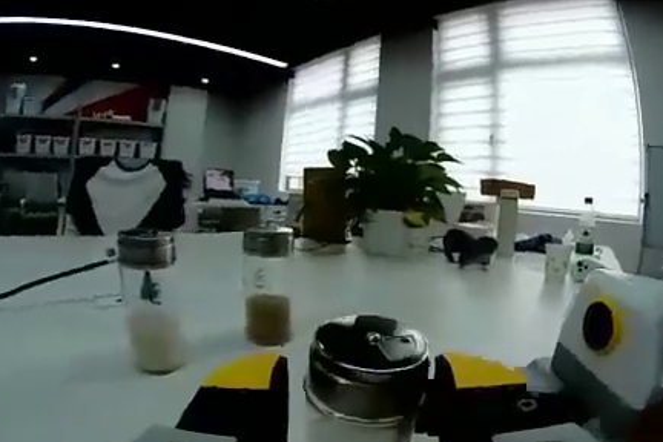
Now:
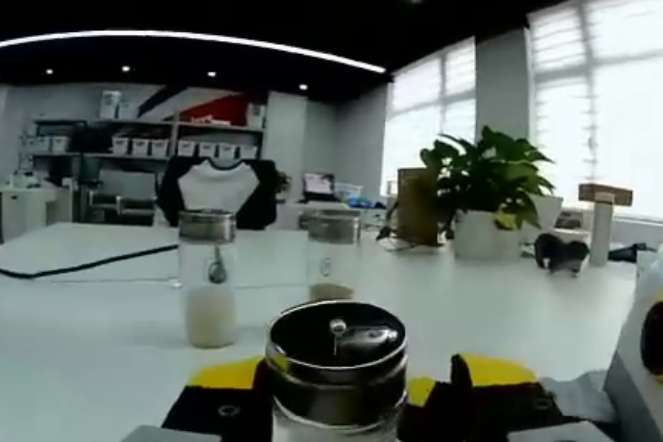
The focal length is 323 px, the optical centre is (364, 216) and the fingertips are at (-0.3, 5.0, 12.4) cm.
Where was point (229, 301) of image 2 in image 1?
[175, 323]
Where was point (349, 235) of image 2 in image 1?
[284, 248]
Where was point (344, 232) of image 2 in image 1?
[280, 246]
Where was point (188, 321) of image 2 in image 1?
[135, 347]
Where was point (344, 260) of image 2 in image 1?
[276, 271]
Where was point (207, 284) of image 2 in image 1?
[148, 307]
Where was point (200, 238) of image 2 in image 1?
[142, 263]
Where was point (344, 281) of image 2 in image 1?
[278, 291]
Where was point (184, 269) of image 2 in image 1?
[126, 293]
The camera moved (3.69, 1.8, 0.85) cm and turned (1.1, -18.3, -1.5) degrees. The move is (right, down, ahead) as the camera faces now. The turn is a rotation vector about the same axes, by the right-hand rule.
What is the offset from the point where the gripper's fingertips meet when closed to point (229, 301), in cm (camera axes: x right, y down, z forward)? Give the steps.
In image 1: (175, 323)
Lens distortion: too large to triangulate
Depth ≈ 26.6 cm
Right of the camera ≈ -12.2 cm
Down from the camera ≈ 7.7 cm
From the fingertips = (right, down, depth) − fingertips = (-12.2, 7.7, 26.6) − (-0.3, 5.0, 12.4) = (-11.9, 2.7, 14.2) cm
Between the fingers? no
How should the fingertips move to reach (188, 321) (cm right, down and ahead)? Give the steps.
In image 1: (135, 347)
Lens distortion: too large to triangulate
Depth ≈ 24.9 cm
Right of the camera ≈ -16.0 cm
Down from the camera ≈ 9.5 cm
From the fingertips = (right, down, depth) − fingertips = (-16.0, 9.5, 24.9) − (-0.3, 5.0, 12.4) = (-15.7, 4.5, 12.5) cm
Between the fingers? no
